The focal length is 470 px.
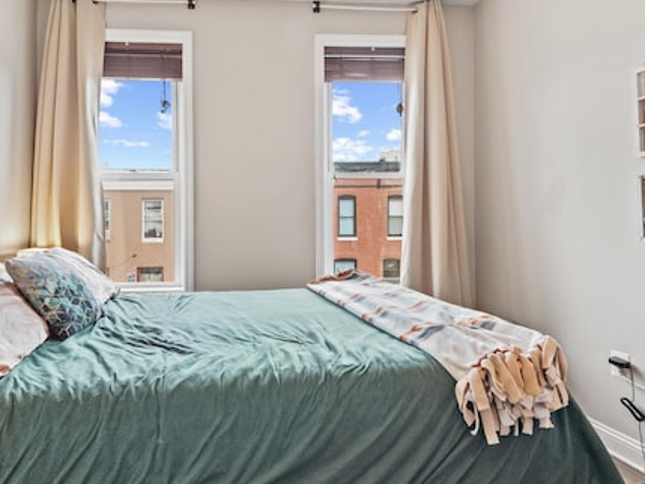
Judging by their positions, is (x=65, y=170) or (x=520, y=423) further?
(x=65, y=170)

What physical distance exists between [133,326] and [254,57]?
6.72ft

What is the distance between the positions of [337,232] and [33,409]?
2410 mm

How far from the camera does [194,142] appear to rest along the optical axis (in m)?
2.99

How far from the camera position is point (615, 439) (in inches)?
92.2

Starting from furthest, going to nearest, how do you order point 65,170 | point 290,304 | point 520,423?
point 65,170 > point 290,304 > point 520,423

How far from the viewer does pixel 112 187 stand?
9.74 feet

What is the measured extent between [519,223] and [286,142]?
1.52 meters

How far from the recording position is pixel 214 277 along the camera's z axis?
304 centimetres

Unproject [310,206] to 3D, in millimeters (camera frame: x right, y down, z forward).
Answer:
(-93, -240, 3176)

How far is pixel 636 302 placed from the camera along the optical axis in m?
2.22

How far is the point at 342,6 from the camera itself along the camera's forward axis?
3.12m

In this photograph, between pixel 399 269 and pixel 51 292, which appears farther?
pixel 399 269

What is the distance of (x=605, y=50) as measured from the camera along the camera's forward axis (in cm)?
231

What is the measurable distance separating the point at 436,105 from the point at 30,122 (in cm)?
255

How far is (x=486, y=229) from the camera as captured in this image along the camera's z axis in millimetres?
3248

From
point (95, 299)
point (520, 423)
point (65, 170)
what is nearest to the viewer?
point (520, 423)

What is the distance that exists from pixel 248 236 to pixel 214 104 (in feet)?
2.94

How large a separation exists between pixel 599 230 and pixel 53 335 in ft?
7.87

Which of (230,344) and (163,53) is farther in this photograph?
(163,53)

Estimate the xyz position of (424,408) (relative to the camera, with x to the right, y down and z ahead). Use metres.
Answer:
(0.25, 0.42, 1.24)

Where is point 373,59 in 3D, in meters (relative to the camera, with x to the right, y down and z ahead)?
(0.34, -1.25, 3.25)

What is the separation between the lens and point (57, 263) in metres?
1.77
